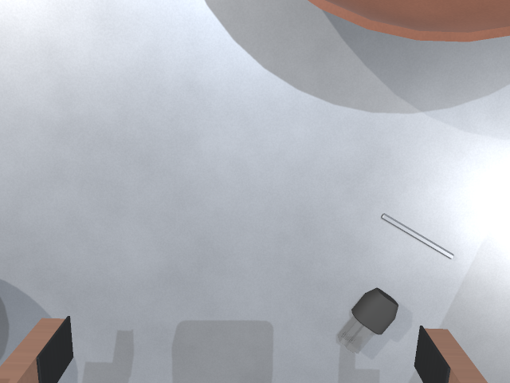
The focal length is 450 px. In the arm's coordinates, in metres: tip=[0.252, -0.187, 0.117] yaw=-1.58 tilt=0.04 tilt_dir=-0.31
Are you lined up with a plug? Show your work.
Plug: at (368, 319)
Going straight down, the gripper lands at: (246, 230)
Offset right in the picture ≈ 0.060 m
Offset up in the picture ≈ -0.039 m
Picture right, in the arm's axes = (cos(yaw), sin(yaw)) = (cos(-1.58), sin(-1.58)) = (-0.009, -1.000)
Picture up, in the arm's axes = (-sin(yaw), cos(yaw)) = (1.000, -0.009)
Move = offset right × picture right + offset up × picture up = 0.060 × (-0.009, -1.000) + (-0.039) × (1.000, -0.009) = (-0.040, -0.060) m
Target = tip + move = (0.252, -0.187) + (-0.040, -0.060) = (0.212, -0.247) m
Distance to move = √((-0.040)² + (-0.060)²) = 0.072 m
Lined up (within 0.02 m)? 0.072 ≥ 0.02, so no
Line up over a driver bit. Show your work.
Driver bit: at (417, 236)
Going straight down, the gripper lands at: (246, 230)
Offset right in the picture ≈ 0.084 m
Offset up in the picture ≈ 0.000 m
Picture right, in the arm's axes = (cos(yaw), sin(yaw)) = (cos(-1.58), sin(-1.58)) = (-0.009, -1.000)
Picture up, in the arm's axes = (-sin(yaw), cos(yaw)) = (1.000, -0.009)
Move = offset right × picture right + offset up × picture up = 0.084 × (-0.009, -1.000) + 0.000 × (1.000, -0.009) = (-0.001, -0.084) m
Target = tip + move = (0.252, -0.187) + (-0.001, -0.084) = (0.251, -0.271) m
Distance to move = √((-0.001)² + (-0.084)²) = 0.084 m
Lined up before the move (within 0.02 m)? 0.084 ≥ 0.02, so no
